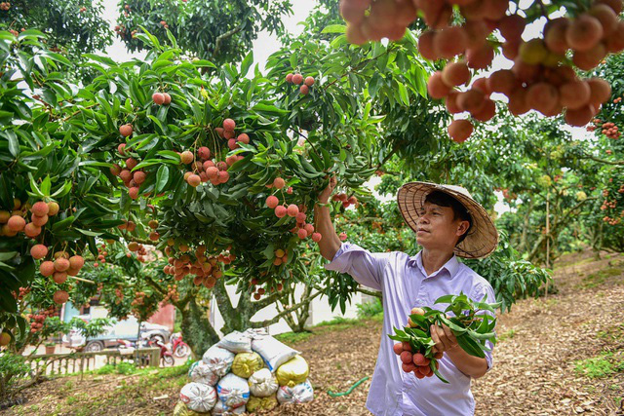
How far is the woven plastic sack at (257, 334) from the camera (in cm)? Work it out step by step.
Edge pixels: (244, 334), (267, 330)
True span ~ 27.9 cm
Span in the image = sqrt((267 - 244)**2 + (334 - 330)**2) = 23 px
Focal length ~ 410 px
Depth = focal length * true span / span in the image = 410 * 27.9 / 23 = 497.3 cm
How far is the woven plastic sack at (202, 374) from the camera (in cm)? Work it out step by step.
Edge pixels: (190, 367), (215, 384)
True span ~ 32.3 cm
Span in the image = sqrt((215 - 190)**2 + (384 - 367)**2) = 30 px
Depth = focal length * true span / span in the image = 410 * 32.3 / 30 = 441.4 cm
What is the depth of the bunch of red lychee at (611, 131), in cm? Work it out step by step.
Edge pixels: (601, 132), (620, 132)
True span ~ 25.1 cm
Span in the image = 620 - 601 = 19 px
Depth = focal length * true span / span in the image = 410 * 25.1 / 19 = 541.6 cm
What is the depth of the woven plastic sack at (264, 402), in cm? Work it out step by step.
Edge pixels: (246, 407), (278, 403)
True span ~ 34.8 cm
Span in the image = sqrt((278 - 246)**2 + (407 - 403)**2) = 32 px
Depth = focal length * true span / span in the image = 410 * 34.8 / 32 = 445.9 cm
